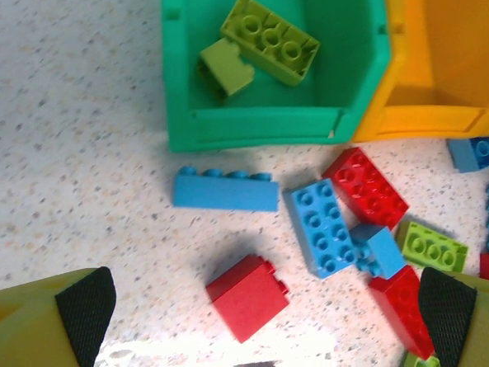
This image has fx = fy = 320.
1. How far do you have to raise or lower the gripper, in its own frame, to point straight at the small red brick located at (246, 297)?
Down by 82 millimetres.
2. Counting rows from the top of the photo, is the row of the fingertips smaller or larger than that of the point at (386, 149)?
Larger.
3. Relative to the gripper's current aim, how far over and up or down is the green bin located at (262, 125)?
Left by 3 millimetres / up by 8 millimetres.
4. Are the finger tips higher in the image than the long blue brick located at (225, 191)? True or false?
False.
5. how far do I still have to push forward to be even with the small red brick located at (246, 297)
67 millimetres.
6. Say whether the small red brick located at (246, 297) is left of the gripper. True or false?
True.
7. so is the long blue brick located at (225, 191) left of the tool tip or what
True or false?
True.
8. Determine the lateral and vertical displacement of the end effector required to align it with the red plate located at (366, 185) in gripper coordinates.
Right by 73 millimetres / down by 45 millimetres.
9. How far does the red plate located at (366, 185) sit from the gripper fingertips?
162 millimetres.
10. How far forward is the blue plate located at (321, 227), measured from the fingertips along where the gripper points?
110 millimetres.
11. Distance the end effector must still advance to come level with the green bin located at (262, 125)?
117 millimetres.
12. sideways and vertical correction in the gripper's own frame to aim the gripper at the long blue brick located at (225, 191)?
Left by 25 millimetres / down by 26 millimetres.
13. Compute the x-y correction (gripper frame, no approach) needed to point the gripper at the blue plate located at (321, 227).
Right by 37 millimetres / down by 62 millimetres.
